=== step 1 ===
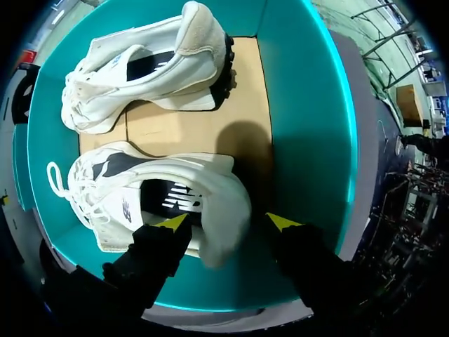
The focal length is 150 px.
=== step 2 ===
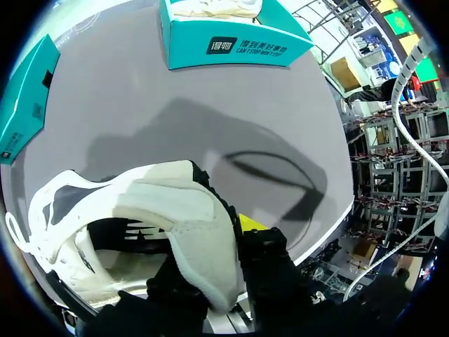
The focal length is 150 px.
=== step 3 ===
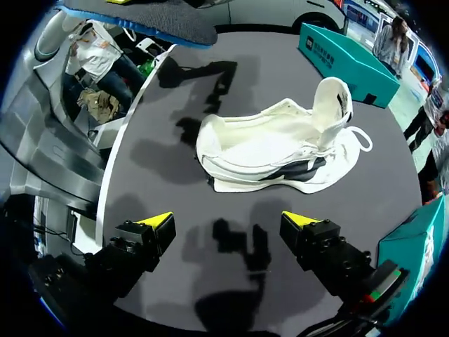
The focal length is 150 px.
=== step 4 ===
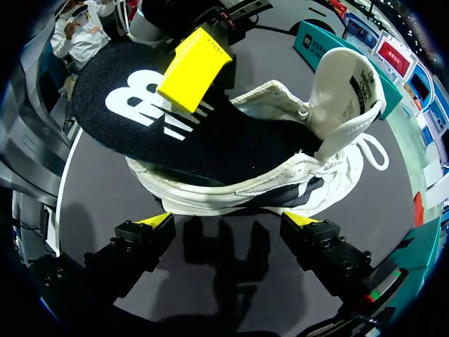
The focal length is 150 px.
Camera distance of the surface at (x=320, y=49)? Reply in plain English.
27.9 centimeters, roughly.

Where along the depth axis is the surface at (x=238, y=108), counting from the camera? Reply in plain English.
11.7 centimeters.

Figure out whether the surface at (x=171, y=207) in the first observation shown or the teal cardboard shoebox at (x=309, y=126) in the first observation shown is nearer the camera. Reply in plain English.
The teal cardboard shoebox at (x=309, y=126) in the first observation shown is nearer the lens.

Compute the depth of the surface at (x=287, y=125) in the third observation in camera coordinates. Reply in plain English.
18.1 centimeters from the camera.

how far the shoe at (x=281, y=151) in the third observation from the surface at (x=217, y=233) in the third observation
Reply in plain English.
Around 15.5 centimeters.

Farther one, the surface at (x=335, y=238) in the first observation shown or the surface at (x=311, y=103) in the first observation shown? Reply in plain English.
The surface at (x=311, y=103) in the first observation shown sits farther back.

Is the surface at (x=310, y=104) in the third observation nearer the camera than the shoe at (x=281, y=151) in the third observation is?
No.

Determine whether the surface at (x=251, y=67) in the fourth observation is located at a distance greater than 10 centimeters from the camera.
Yes.

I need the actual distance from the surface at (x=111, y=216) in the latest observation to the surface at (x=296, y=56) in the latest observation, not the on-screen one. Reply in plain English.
65.7 centimeters

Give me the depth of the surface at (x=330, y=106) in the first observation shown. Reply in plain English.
6.7 centimeters.

